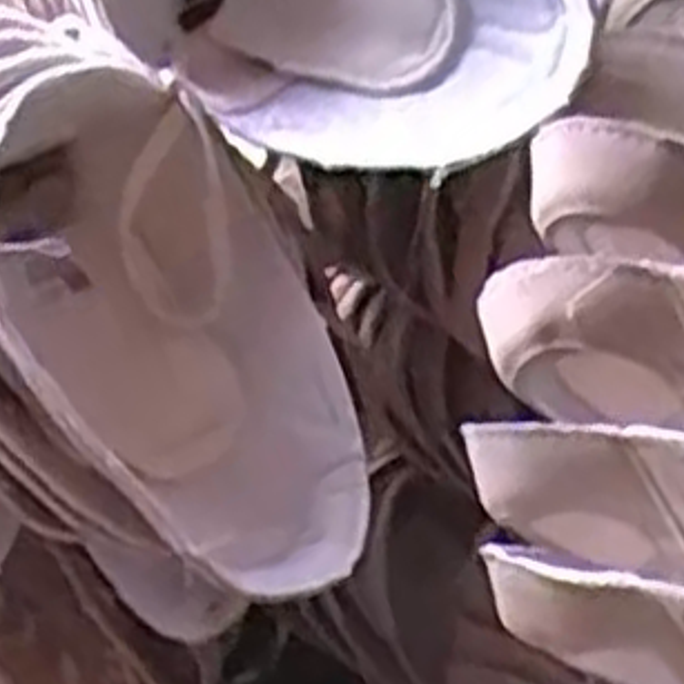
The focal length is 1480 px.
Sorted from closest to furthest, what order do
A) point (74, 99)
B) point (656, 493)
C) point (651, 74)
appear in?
point (656, 493) → point (651, 74) → point (74, 99)

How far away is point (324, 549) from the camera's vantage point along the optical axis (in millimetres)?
601

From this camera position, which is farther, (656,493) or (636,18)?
(636,18)

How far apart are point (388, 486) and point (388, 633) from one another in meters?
0.092

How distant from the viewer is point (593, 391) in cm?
52.3

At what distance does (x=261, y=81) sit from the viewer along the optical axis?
662mm

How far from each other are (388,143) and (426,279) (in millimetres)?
144

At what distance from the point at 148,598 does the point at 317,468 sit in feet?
0.391

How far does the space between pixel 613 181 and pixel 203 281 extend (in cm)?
20.1

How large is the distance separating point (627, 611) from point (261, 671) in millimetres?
557

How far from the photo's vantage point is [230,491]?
61.5 cm

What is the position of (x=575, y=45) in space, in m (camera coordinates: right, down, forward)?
(0.091, -0.115, 0.586)

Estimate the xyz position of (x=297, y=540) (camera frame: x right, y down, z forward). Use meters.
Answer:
(-0.019, 0.083, 0.615)

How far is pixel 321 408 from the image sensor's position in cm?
63.1

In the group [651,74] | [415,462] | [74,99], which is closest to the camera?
[651,74]

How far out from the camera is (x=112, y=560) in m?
0.667

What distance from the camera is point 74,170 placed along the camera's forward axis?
0.659 metres

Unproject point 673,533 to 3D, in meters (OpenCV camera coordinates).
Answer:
(0.113, 0.065, 0.497)

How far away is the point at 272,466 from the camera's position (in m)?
0.620

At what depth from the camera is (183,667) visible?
767 mm

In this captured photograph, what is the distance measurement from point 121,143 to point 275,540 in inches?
7.28
